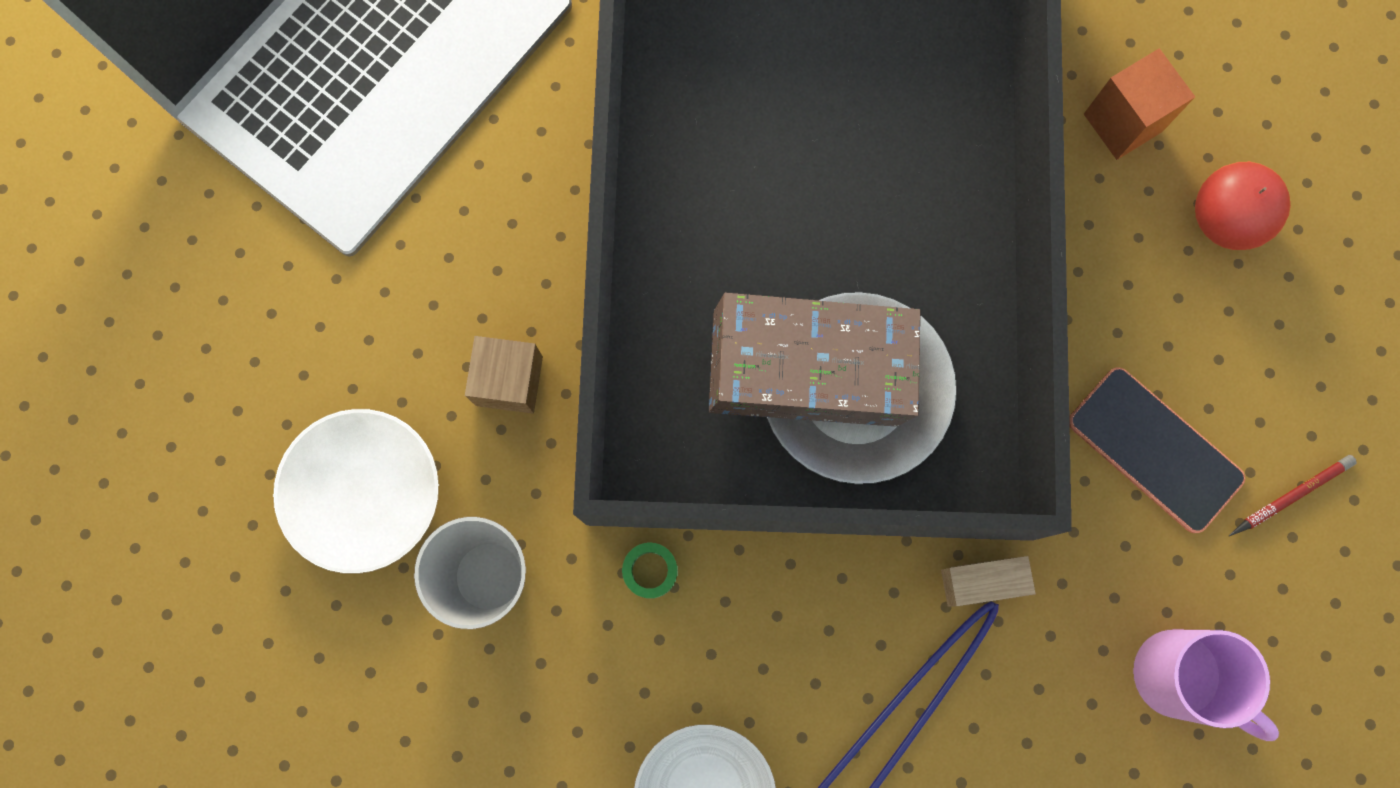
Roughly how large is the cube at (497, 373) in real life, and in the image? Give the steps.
Physical span: about 6.1 cm
Endpoints: (469, 369), (538, 379)
Apparent span = sqrt((538 - 469)^2 + (379 - 369)^2) = 70 px
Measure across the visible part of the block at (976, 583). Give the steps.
Physical span: about 7.6 cm
Endpoints: (944, 588), (1031, 575)
Apparent span = sqrt((1031 - 944)^2 + (588 - 575)^2) = 88 px
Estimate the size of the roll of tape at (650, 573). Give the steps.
Physical span: about 4.9 cm
Endpoints: (650, 543), (650, 598)
Apparent span = 598 - 543 = 55 px
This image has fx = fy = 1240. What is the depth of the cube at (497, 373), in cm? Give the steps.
Depth = focal length * physical span / apparent span = 1240 * 6.1 / 70 = 108.1 cm
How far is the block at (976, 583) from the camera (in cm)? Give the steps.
Depth = focal length * physical span / apparent span = 1240 * 7.6 / 88 = 107.1 cm
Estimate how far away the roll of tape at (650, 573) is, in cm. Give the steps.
Depth = focal length * physical span / apparent span = 1240 * 4.9 / 55 = 110.5 cm
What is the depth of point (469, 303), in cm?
114.9
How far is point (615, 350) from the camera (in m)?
1.137
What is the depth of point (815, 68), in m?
1.187
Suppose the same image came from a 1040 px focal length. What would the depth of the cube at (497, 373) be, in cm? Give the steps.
Depth = focal length * physical span / apparent span = 1040 * 6.1 / 70 = 90.6 cm
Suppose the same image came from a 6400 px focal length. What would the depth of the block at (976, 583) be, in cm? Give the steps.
Depth = focal length * physical span / apparent span = 6400 * 7.6 / 88 = 552.7 cm
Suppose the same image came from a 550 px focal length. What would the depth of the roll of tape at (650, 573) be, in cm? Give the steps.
Depth = focal length * physical span / apparent span = 550 * 4.9 / 55 = 49.0 cm
